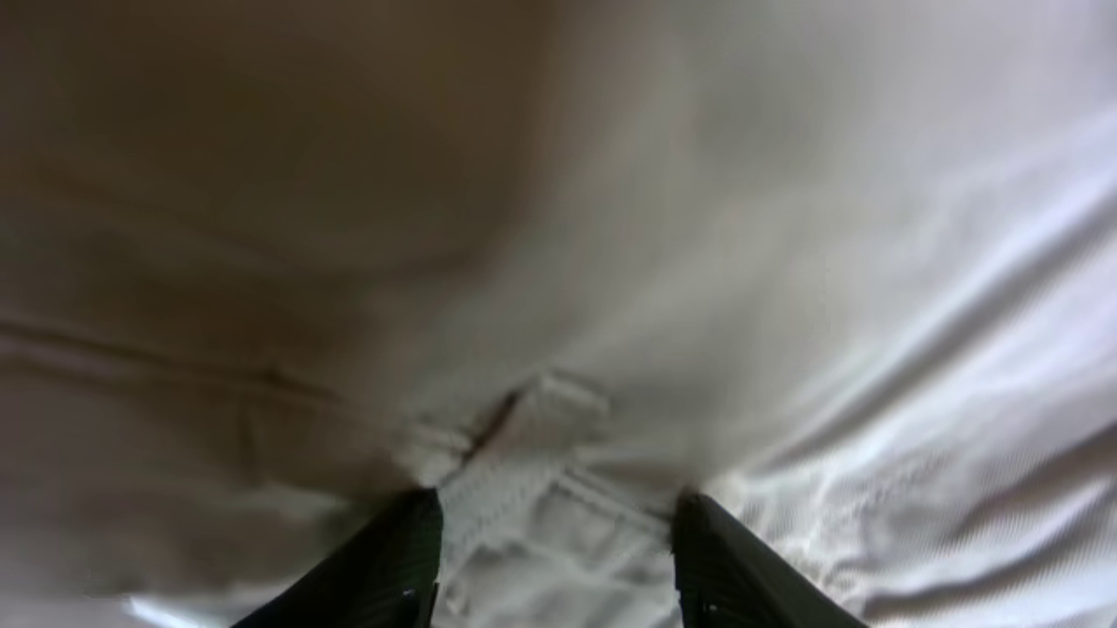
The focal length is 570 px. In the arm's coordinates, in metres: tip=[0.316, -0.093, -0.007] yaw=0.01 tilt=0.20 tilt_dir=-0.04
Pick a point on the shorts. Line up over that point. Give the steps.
Shorts: pixel (786, 262)
Spot straight below the gripper: (547, 483)
Error right in the picture ≈ 0.039 m
Error up in the picture ≈ 0.040 m
Picture right, in the arm's axes = (cos(yaw), sin(yaw)) = (cos(0.01), sin(0.01)) = (1.000, 0.010)
Picture up, in the arm's axes = (-sin(yaw), cos(yaw)) = (-0.010, 1.000)
Move = error right * picture right + error up * picture up = 0.039 * (1.000, 0.010) + 0.040 * (-0.010, 1.000) = (0.039, 0.040) m
Target = tip + move = (0.316, -0.093) + (0.039, 0.040) = (0.355, -0.053) m
Length of the move = sqrt(0.039^2 + 0.040^2) = 0.056 m
Lined up already (within 0.02 m)? 0.056 >= 0.02, so no
